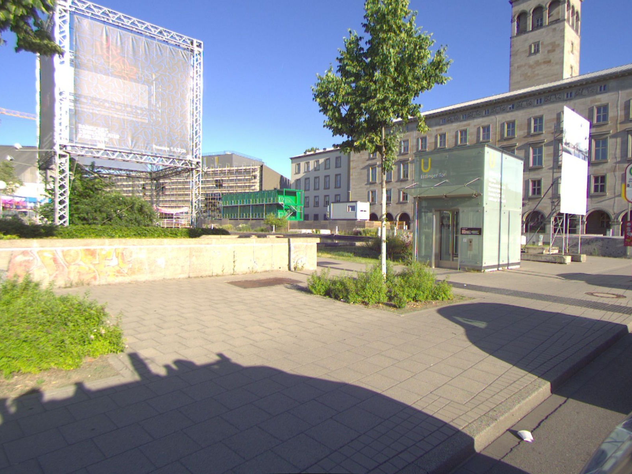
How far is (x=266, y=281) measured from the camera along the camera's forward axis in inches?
358

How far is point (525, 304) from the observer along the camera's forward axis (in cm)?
756

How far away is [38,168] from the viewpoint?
16.7 metres

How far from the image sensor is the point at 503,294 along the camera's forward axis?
8518 mm

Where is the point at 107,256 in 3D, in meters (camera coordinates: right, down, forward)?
(-4.39, 0.40, 8.24)

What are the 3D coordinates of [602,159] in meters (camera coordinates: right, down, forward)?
(34.76, -9.08, 47.68)

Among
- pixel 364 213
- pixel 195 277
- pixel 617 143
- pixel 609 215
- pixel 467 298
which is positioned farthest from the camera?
pixel 364 213

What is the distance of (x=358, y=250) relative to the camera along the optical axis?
1891cm

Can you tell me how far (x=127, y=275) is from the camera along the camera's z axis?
8507 mm

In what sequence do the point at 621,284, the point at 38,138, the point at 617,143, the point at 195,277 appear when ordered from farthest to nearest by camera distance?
the point at 617,143 > the point at 38,138 > the point at 621,284 > the point at 195,277

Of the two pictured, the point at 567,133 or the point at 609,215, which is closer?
the point at 567,133

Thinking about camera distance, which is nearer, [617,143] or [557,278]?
[557,278]

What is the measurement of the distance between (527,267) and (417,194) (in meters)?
4.83

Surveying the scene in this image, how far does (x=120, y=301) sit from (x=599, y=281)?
12.1 meters

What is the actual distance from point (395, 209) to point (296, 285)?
209 ft

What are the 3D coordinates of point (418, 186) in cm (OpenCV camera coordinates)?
(368, -175, 1402)

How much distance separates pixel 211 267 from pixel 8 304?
5.40 metres

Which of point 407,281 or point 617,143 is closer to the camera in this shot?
point 407,281

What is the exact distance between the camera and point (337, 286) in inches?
305

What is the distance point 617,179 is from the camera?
46651mm

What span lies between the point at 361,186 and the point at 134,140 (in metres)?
64.0

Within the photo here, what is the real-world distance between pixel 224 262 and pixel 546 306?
7.22m

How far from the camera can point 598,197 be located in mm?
48090
